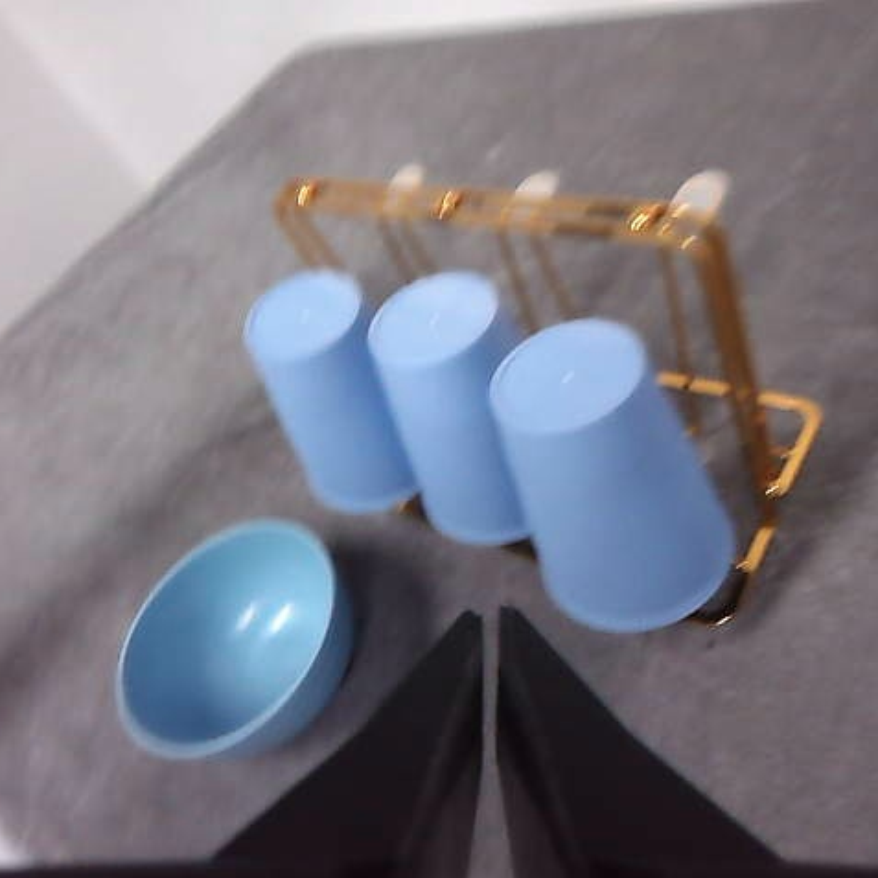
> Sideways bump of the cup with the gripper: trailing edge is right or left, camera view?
left
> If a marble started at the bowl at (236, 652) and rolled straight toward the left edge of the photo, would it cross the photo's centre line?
no
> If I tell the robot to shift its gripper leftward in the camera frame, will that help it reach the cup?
no
